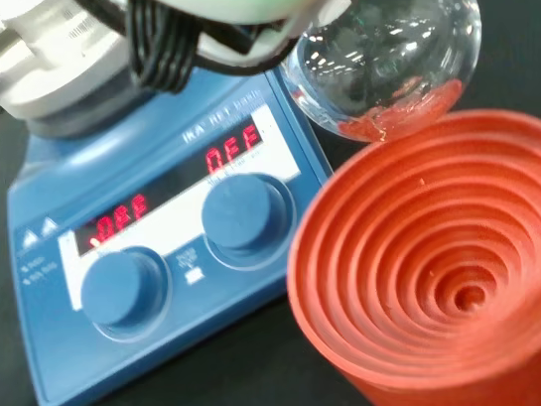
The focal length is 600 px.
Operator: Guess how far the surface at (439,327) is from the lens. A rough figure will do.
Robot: Estimated at 18 centimetres.
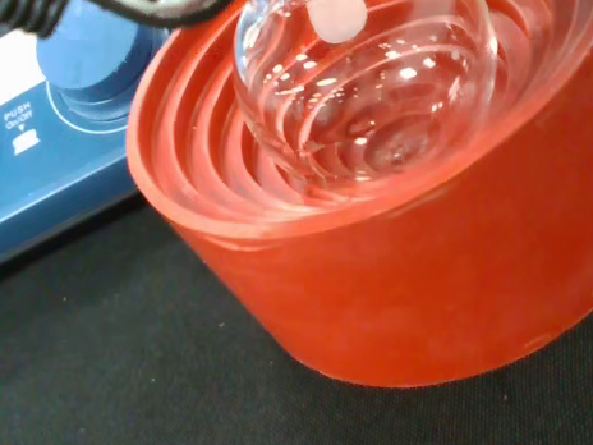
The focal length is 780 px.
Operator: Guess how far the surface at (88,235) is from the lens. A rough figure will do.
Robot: Estimated at 23 centimetres.
